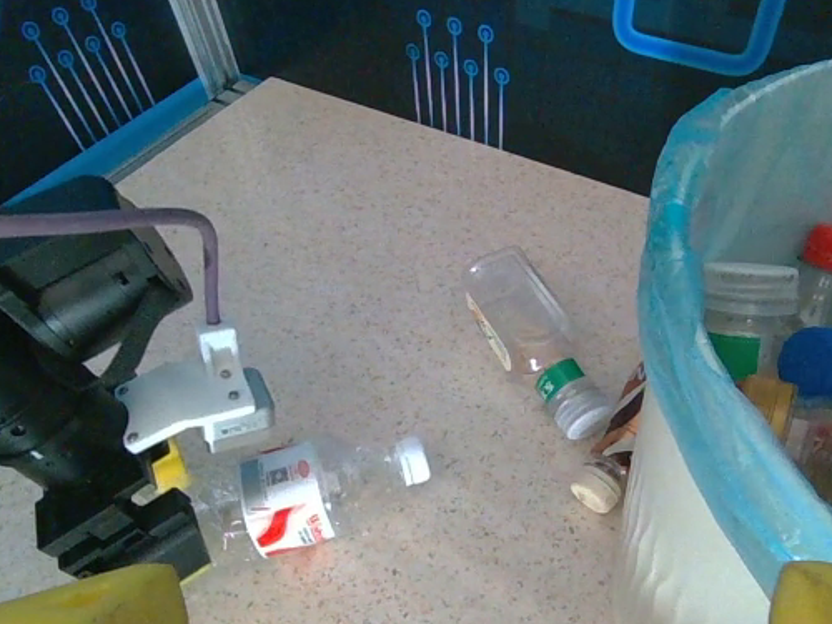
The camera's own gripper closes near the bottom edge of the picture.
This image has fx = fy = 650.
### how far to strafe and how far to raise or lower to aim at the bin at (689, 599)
3.1 in right / 4.4 in down

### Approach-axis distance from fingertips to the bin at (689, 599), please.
4.1 in

